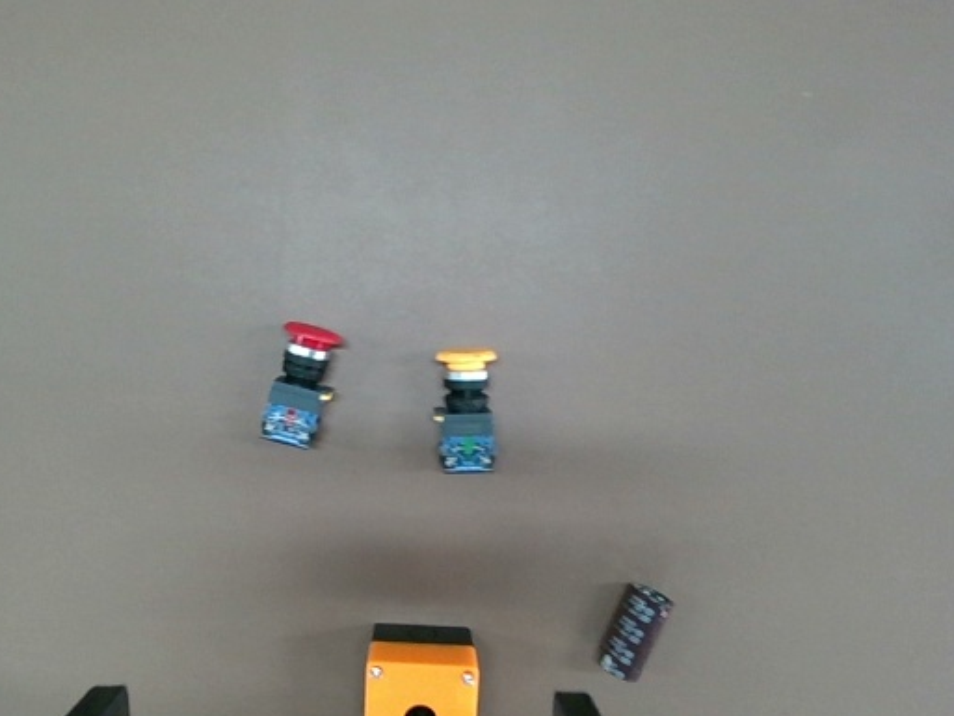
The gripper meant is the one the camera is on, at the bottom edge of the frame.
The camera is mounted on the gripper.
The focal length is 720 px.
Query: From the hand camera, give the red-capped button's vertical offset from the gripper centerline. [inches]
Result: up by 3.7
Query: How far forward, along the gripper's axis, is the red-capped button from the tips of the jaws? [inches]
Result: 12.3
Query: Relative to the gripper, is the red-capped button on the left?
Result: Yes
